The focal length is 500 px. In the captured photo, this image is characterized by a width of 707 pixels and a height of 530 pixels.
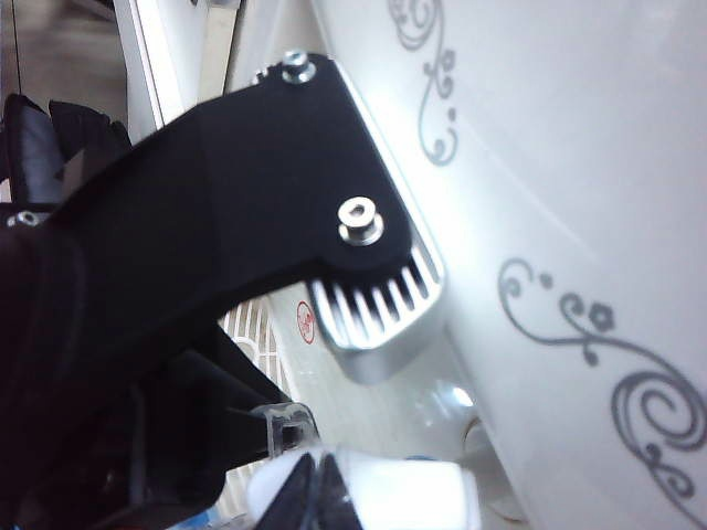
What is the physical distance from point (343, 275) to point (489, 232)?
0.114ft

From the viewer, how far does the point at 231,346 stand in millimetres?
158

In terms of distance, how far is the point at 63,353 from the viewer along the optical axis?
0.096 m

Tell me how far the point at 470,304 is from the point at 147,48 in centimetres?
48.7

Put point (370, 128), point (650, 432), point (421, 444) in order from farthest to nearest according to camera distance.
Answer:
point (421, 444), point (370, 128), point (650, 432)

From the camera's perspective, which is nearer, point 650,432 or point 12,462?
point 650,432

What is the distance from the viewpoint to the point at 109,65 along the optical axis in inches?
43.53

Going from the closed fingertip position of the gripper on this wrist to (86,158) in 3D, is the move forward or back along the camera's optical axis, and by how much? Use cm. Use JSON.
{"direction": "forward", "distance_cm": 6.7}

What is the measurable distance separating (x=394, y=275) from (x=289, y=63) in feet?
0.165

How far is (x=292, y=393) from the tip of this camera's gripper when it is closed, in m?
0.245

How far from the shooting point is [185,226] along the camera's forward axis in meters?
0.091

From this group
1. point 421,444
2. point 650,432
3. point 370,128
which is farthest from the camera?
point 421,444

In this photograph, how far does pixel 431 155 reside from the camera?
0.367ft

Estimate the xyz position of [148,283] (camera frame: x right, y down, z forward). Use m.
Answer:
(-0.038, 0.004, 0.090)

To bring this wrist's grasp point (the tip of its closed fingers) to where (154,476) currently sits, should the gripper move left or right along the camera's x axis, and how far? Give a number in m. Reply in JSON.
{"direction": "left", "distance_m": 0.035}

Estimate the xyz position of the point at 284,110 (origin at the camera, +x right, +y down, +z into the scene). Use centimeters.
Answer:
(-1.5, -3.0, 9.7)

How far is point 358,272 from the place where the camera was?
0.078m

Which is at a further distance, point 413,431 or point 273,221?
point 413,431

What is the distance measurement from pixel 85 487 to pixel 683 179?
11.8 cm

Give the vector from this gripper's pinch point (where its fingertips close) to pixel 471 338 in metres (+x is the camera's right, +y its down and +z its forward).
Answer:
(0.033, -0.021, 0.011)

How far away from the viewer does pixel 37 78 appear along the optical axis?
1027 mm

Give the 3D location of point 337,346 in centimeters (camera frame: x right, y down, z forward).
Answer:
(-0.4, 1.3, 8.0)

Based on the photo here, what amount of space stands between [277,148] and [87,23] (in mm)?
1316

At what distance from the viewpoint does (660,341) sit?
72mm

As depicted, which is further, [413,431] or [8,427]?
[413,431]

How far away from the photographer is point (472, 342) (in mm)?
107
